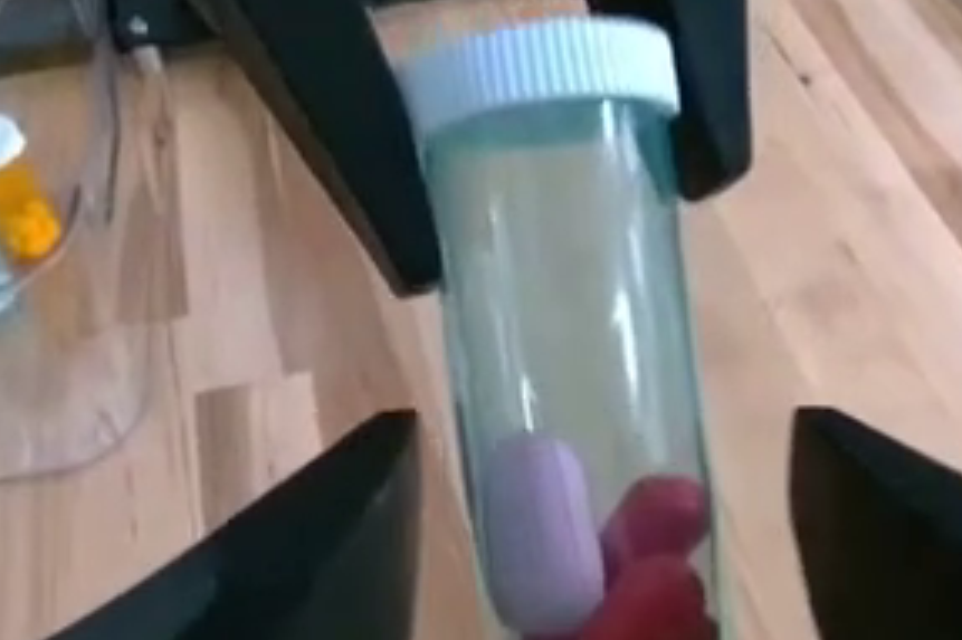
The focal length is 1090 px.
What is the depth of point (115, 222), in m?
0.47
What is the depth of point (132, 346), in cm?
42.7
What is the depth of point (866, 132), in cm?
49.4
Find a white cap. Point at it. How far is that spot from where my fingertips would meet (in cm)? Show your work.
Where the fingertips would meet: pixel (624, 448), depth: about 10.9 cm
White cap: pixel (568, 58), depth: about 10.5 cm
Ahead = object depth - fingertip depth = 10.5 - 10.9 = -0.4 cm
Right of the fingertips: about -0.6 cm
Down from the fingertips: about -3.8 cm
Total distance = sqrt(ahead^2 + right^2 + down^2) = sqrt((-0.4)^2 + (-0.6)^2 + (-3.8)^2) = 3.9 cm
